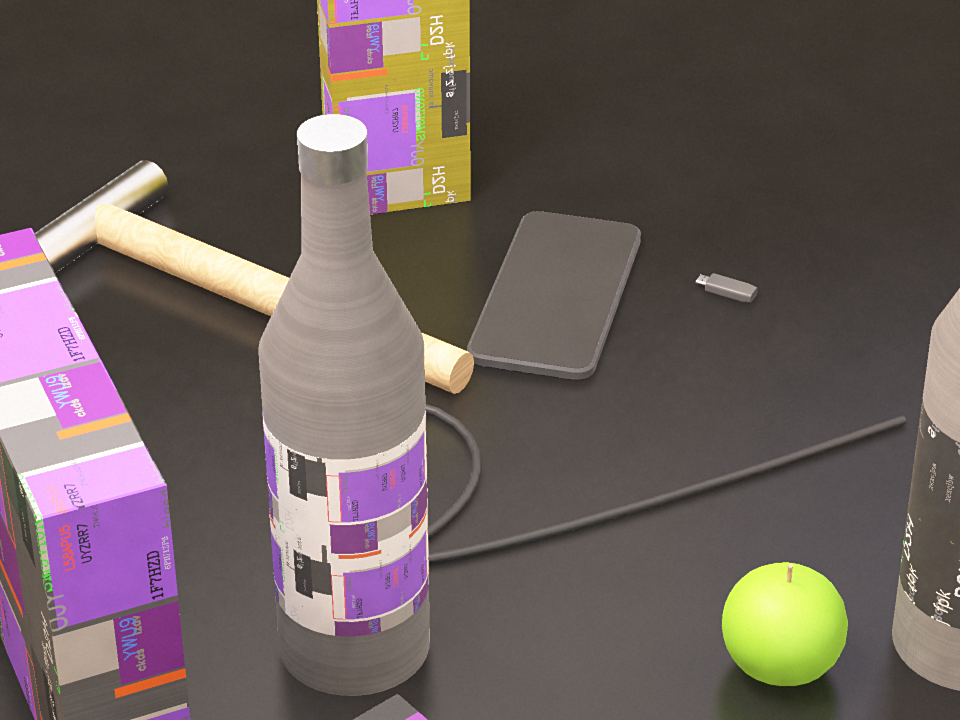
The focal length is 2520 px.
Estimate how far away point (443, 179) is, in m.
1.572
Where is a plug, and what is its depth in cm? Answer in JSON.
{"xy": [728, 287], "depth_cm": 150.0}
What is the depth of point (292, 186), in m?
1.601
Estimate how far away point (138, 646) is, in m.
1.117
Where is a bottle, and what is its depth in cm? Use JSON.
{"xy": [345, 439], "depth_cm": 114.0}
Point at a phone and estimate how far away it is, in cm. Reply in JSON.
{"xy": [555, 296], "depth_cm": 149.1}
